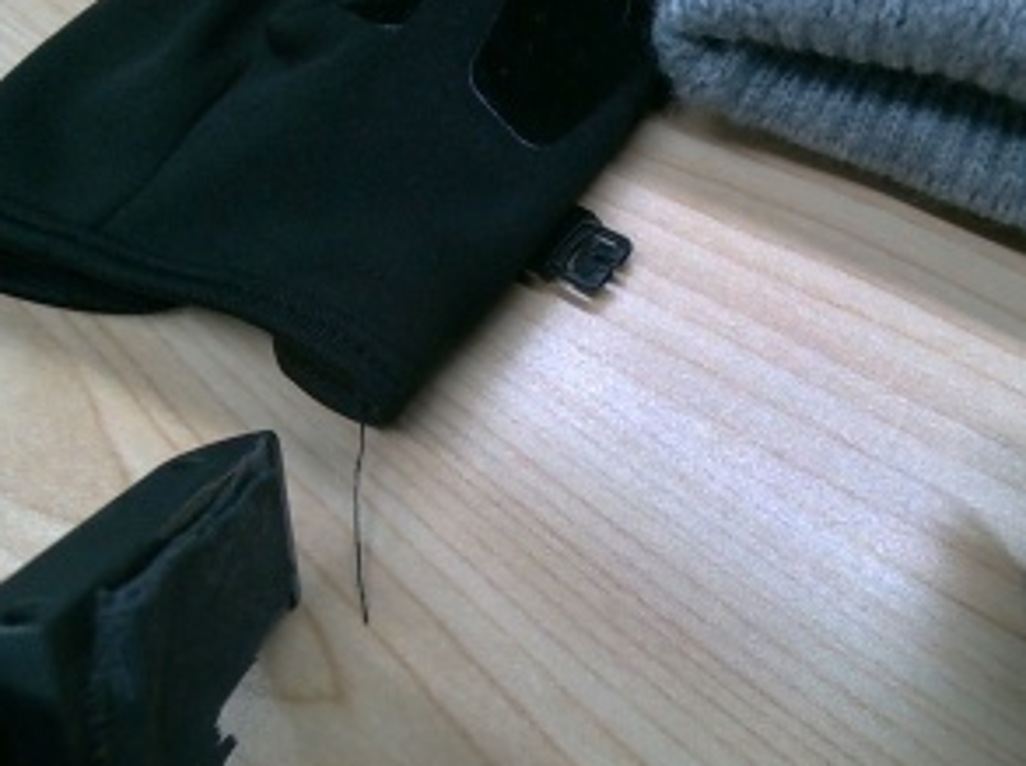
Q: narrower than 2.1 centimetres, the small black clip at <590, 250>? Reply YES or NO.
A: YES
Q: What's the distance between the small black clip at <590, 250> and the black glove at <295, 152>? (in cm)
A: 4.5 centimetres
